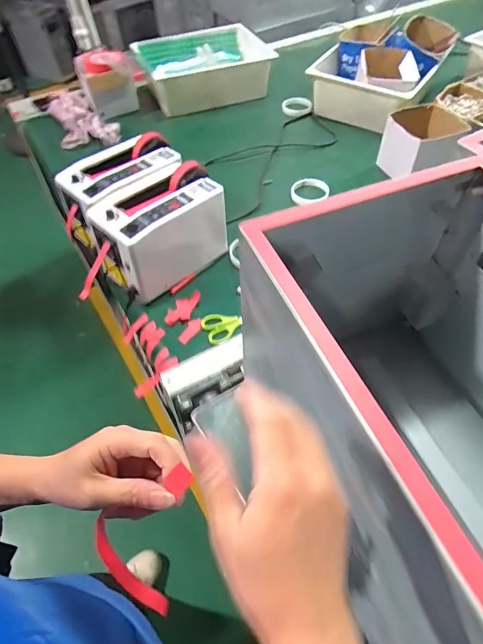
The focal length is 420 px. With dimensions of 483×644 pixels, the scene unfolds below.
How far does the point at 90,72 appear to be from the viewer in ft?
3.945

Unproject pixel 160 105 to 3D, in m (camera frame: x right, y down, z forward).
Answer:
(-0.234, -0.627, 1.228)

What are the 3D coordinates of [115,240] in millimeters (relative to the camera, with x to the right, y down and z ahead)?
(-202, -130, 676)

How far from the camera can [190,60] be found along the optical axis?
3.994ft

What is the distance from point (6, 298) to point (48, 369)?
1.169 ft

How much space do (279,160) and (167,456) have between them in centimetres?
93.8

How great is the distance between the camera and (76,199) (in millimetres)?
749

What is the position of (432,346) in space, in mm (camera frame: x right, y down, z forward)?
(294, 37, 654)

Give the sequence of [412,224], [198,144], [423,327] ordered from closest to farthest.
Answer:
[412,224], [423,327], [198,144]

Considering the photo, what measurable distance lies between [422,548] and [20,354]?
1.737 metres

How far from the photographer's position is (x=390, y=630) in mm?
383

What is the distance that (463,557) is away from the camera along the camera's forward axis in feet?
0.807

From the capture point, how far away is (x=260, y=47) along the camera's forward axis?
1.287 metres

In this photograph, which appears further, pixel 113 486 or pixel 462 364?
pixel 462 364

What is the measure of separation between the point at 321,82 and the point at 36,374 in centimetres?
143.1

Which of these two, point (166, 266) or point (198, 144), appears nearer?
point (166, 266)

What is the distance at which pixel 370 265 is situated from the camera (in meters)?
0.644

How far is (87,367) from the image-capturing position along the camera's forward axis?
1.710m

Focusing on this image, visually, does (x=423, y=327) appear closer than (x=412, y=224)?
No

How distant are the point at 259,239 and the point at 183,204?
1.099 feet

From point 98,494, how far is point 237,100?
4.174 ft

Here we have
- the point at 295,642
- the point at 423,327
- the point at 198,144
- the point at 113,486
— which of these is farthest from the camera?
the point at 198,144

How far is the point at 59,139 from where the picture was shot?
111.0cm
